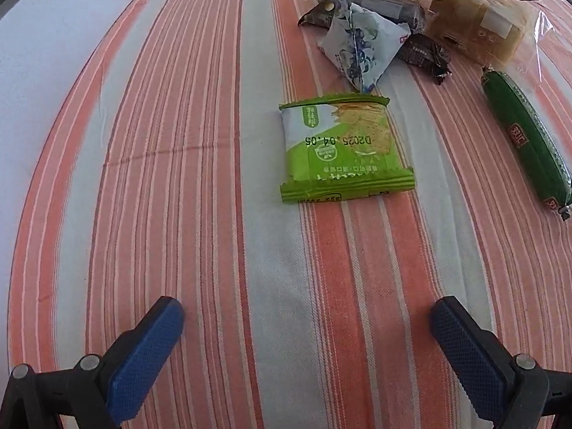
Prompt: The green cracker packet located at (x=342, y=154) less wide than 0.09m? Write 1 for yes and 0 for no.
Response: 1

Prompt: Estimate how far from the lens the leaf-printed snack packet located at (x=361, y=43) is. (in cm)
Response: 13.8cm

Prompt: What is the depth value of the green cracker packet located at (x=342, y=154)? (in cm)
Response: 12.7cm

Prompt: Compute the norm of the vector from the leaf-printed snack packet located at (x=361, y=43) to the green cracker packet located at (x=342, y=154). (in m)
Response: 0.068m

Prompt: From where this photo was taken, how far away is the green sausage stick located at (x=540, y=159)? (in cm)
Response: 12.1cm

